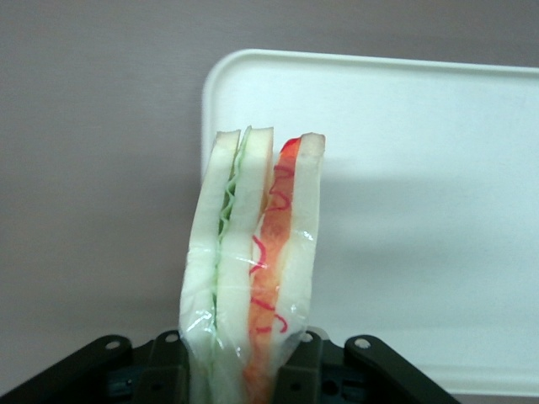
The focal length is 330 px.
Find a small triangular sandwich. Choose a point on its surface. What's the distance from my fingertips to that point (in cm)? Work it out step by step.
Where the fingertips would meet: at (247, 311), depth ≈ 16.3 cm
Small triangular sandwich: at (246, 290), depth ≈ 10.4 cm
Ahead = object depth - fingertip depth = 10.4 - 16.3 = -5.9 cm
Right of the fingertips ≈ 0.4 cm
Down from the fingertips ≈ -2.5 cm
Straight-line distance = sqrt(ahead^2 + right^2 + down^2) = sqrt((-5.9)^2 + 0.4^2 + (-2.5)^2) = 6.4 cm
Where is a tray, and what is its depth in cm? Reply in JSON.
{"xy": [427, 265], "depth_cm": 26.9}
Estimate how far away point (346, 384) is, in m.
0.104
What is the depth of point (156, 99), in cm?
24.0
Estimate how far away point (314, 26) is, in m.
0.230
